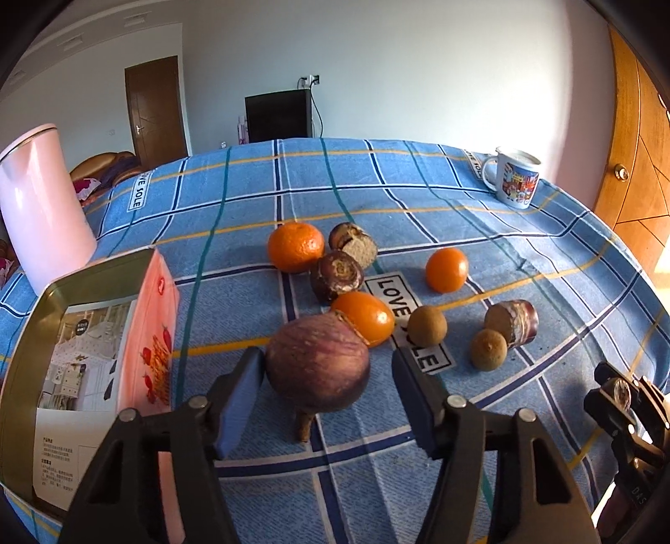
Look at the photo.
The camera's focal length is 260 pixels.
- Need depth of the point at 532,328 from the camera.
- It's 132 millimetres away.
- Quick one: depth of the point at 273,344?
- The camera is 109 millimetres from the point at 273,344.
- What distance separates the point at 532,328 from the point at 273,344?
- roughly 165 millimetres
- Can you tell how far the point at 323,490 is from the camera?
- Its depth is about 92 millimetres.
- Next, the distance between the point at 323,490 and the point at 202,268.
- I'd say 202 millimetres.
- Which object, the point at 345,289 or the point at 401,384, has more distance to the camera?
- The point at 345,289 is farther.
